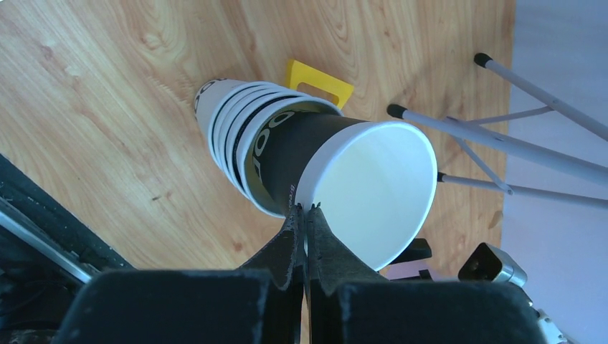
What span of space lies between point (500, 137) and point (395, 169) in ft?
0.91

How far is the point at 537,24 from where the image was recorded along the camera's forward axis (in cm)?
50.6

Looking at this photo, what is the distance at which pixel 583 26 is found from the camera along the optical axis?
0.46m

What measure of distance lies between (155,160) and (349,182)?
0.25 m

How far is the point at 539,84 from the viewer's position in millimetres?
555

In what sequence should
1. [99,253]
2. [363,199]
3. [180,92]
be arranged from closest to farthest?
[363,199]
[180,92]
[99,253]

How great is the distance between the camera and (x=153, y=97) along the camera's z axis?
31.7 centimetres

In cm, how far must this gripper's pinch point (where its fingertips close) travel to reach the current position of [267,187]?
5.0

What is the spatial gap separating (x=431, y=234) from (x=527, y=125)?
0.974ft

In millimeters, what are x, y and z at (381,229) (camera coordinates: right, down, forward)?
(43, 33, 187)

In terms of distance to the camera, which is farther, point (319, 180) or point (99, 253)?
point (99, 253)

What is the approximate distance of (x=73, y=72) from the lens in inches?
10.94

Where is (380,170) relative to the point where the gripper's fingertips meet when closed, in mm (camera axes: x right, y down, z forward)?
(44, -20, 39)

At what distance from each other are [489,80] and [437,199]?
9.72 inches

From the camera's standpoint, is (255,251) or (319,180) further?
(255,251)

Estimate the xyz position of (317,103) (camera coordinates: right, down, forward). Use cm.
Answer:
(0.6, -5.1, 22.0)

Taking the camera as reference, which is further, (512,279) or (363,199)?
(512,279)

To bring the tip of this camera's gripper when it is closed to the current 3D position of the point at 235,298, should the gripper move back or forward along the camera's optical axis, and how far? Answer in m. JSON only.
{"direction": "back", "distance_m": 0.117}

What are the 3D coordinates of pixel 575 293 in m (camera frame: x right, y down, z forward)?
(0.665, 0.297, 0.767)

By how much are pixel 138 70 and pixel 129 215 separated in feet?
0.54

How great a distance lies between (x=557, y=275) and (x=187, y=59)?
0.97 metres

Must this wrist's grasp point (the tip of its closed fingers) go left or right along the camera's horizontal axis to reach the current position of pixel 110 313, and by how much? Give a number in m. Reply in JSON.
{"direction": "left", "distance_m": 0.019}

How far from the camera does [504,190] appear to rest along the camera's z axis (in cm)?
46.6

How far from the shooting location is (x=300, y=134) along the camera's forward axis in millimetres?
174

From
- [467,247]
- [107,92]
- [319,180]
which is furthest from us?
[467,247]

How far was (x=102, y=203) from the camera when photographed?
0.34 m

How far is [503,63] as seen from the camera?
56.5cm
